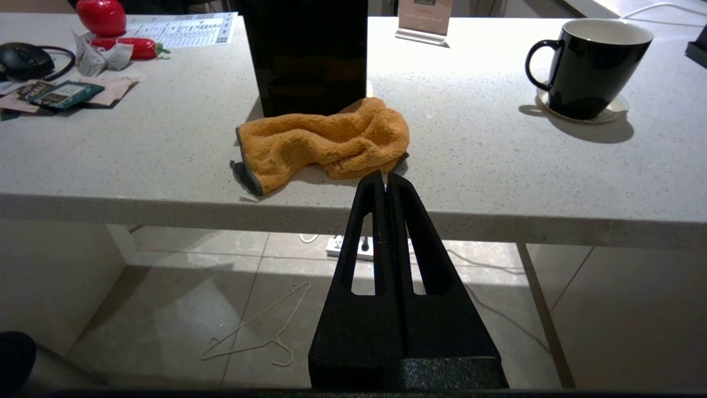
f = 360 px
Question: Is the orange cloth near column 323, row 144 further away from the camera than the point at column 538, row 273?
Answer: nope

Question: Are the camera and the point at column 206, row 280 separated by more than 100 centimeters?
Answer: yep

